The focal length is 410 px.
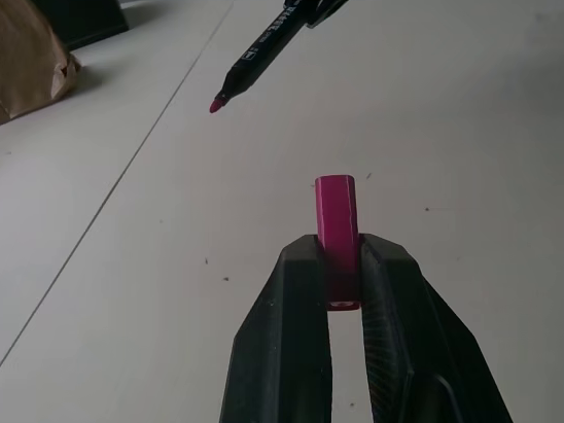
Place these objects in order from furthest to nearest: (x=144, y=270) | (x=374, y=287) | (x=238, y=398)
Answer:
(x=144, y=270) → (x=374, y=287) → (x=238, y=398)

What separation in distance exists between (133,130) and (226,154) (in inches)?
4.15

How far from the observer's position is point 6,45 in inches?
15.01

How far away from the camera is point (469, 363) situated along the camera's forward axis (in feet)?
0.199

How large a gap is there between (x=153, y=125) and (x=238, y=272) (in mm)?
186

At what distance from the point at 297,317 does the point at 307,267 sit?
0.50 inches

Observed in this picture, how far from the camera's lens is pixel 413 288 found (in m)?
0.071

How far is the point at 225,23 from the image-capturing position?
472 mm

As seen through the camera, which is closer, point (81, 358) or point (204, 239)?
point (81, 358)

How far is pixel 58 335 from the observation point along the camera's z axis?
0.208 metres

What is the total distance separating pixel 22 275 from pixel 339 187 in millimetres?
228

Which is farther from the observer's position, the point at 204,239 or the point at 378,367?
the point at 204,239

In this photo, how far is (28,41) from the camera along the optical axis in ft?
1.271

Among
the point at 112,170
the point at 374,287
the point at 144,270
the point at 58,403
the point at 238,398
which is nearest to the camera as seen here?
the point at 238,398

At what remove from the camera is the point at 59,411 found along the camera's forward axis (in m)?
0.178

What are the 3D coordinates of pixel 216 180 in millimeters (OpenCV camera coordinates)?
(-42, -20, 268)

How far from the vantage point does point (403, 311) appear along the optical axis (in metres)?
0.067

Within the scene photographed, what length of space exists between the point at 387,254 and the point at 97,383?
0.162m

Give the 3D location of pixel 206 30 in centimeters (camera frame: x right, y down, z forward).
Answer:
(-8.7, -20.8, 46.9)

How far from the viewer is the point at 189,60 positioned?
0.420 meters

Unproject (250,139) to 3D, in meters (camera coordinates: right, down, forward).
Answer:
(-0.022, -0.051, 0.292)

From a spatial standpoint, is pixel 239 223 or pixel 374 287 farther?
pixel 239 223

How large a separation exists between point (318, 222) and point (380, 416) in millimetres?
44
